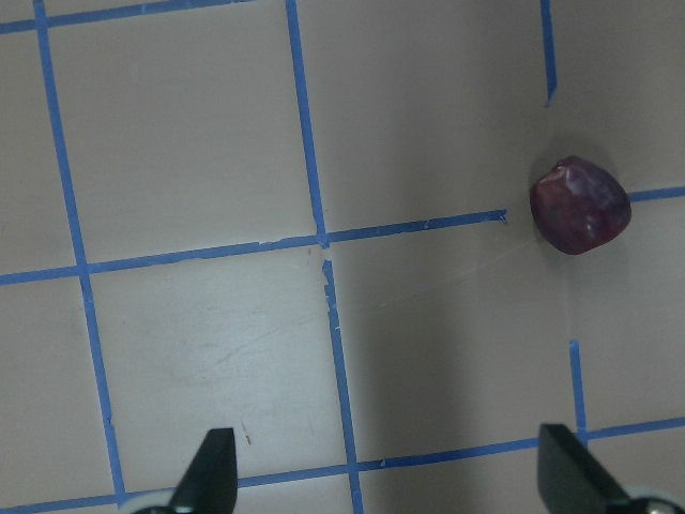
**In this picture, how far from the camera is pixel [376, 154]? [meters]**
About 0.49 m

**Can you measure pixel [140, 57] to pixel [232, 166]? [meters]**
About 0.13 m

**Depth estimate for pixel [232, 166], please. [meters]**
About 0.48 m

